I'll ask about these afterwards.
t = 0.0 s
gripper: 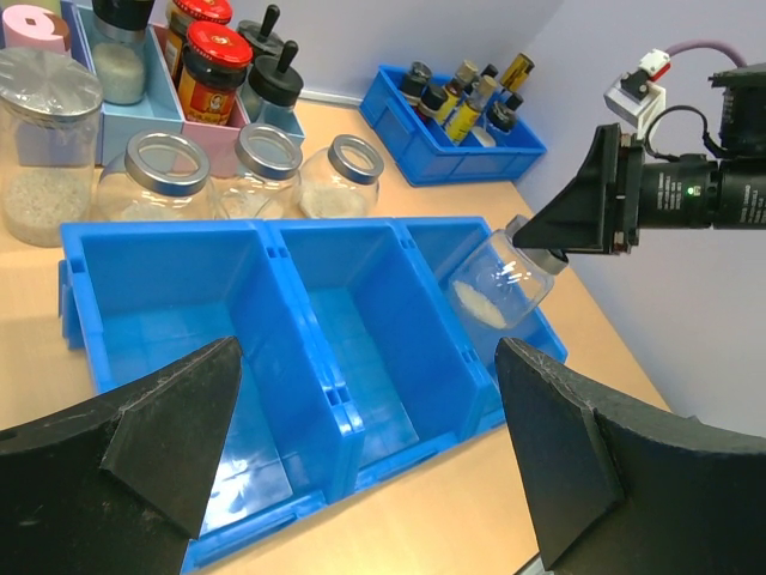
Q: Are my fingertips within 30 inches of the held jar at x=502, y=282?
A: yes
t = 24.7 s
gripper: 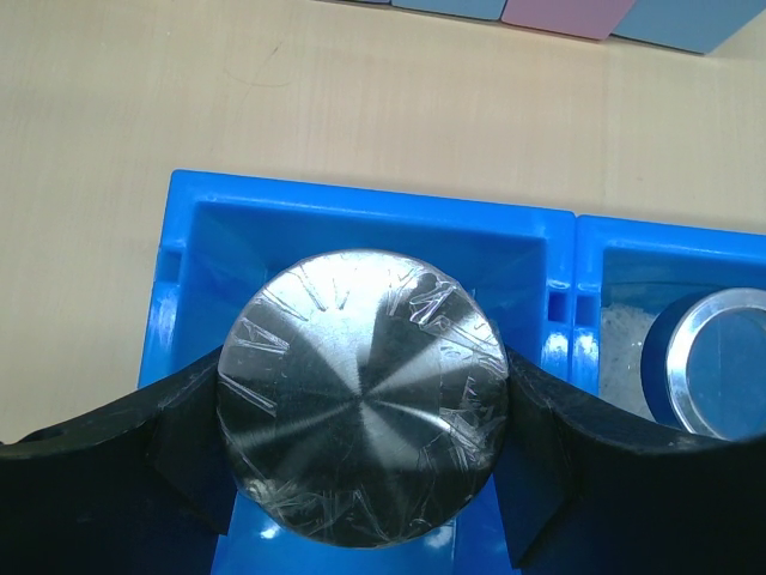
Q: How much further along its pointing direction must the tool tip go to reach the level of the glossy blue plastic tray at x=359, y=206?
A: About 2.0 inches, forward only.
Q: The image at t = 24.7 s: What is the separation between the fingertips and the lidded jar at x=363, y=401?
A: 1.5 inches in a straight line.
